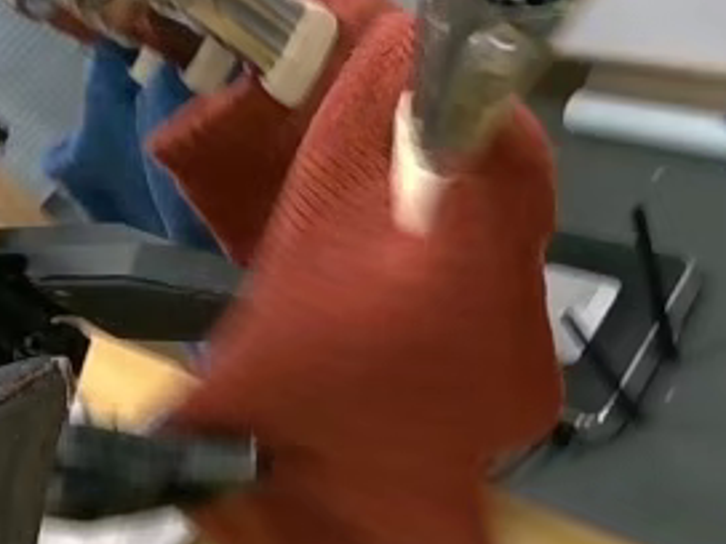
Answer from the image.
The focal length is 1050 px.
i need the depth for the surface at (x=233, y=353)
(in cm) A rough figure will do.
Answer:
20 cm.
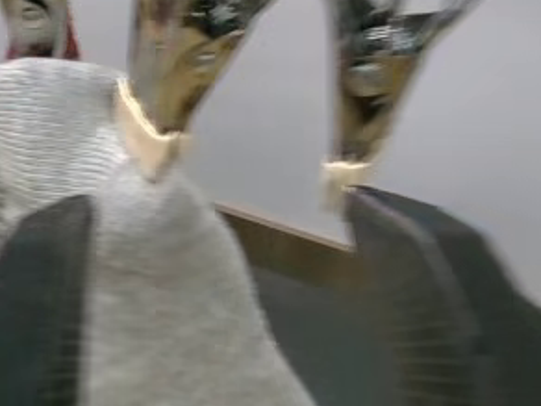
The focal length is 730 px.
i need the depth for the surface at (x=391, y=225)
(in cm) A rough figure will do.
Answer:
10 cm.
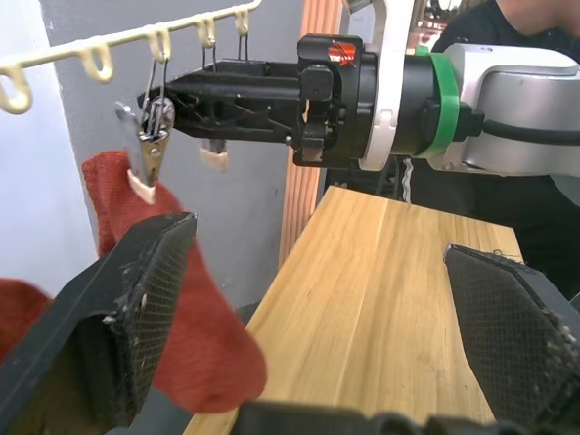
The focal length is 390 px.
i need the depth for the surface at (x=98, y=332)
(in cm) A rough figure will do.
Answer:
6 cm.
